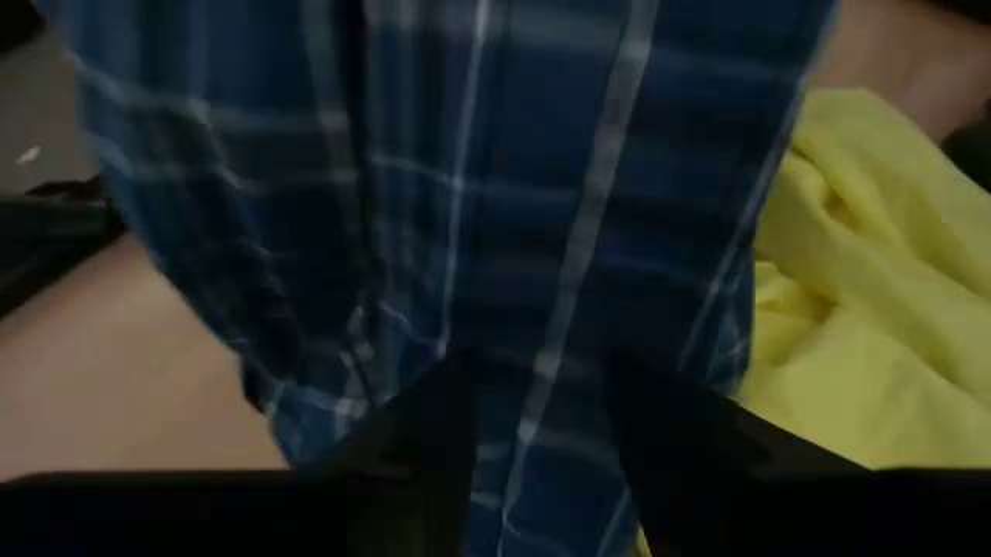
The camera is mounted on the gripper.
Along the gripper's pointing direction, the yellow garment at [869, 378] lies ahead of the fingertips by 10.8 cm.
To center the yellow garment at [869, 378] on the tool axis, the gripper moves 16.3 cm to the right and 6.6 cm down.
